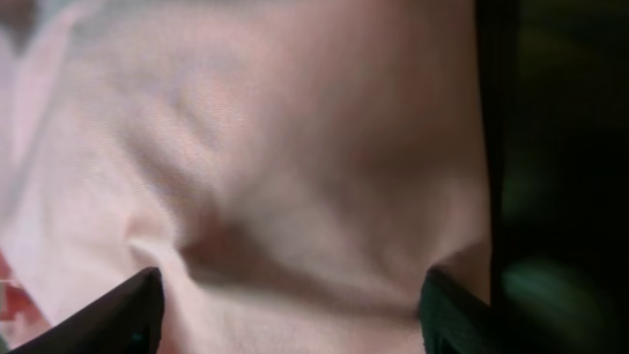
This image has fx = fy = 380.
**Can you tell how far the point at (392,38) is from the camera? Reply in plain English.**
3.5 inches.

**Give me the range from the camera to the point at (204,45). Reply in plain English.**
4.2 inches, roughly.

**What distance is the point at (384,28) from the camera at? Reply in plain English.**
I'd say 3.5 inches.

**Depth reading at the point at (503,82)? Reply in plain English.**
About 3.3 inches.

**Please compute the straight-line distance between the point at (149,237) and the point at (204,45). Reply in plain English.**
~2.4 inches

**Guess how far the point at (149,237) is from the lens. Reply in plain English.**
4.5 inches.

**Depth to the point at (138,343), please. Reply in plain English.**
It's 3.2 inches away.

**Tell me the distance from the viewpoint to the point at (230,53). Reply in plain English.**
It's 4.0 inches away.

